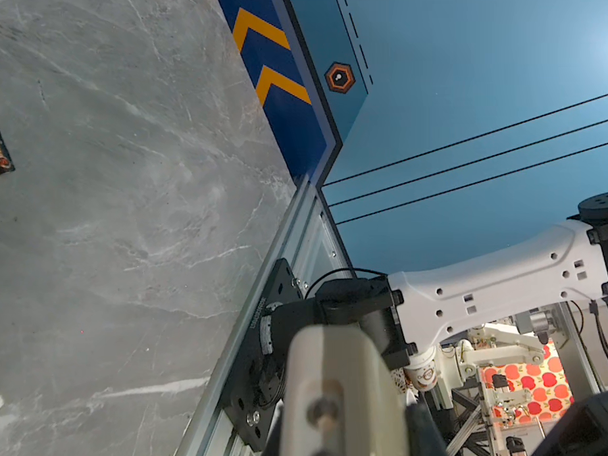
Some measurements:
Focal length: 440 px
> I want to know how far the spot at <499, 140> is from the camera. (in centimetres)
That's 65.3 centimetres.
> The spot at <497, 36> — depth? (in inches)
Depth: 22.9 inches.
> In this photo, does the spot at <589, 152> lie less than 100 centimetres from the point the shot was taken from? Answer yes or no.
yes
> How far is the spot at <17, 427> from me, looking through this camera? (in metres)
Close to 0.248 metres.
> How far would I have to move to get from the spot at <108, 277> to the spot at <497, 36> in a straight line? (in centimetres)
It's about 56.2 centimetres.
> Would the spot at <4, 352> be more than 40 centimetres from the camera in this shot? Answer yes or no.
no
